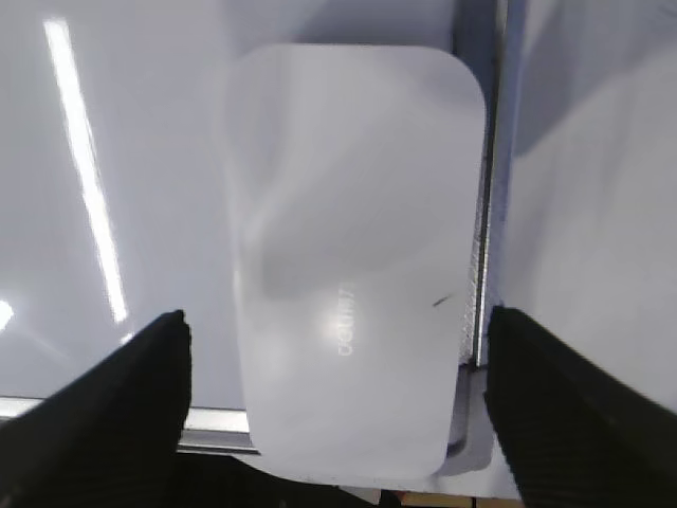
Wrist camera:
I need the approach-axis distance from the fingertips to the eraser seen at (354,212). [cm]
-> 1.6 cm
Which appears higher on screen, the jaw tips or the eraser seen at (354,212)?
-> the eraser seen at (354,212)
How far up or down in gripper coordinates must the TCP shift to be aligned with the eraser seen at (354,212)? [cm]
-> 2.7 cm up
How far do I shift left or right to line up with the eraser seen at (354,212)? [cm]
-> 0.5 cm to the right
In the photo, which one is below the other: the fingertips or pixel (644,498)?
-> pixel (644,498)
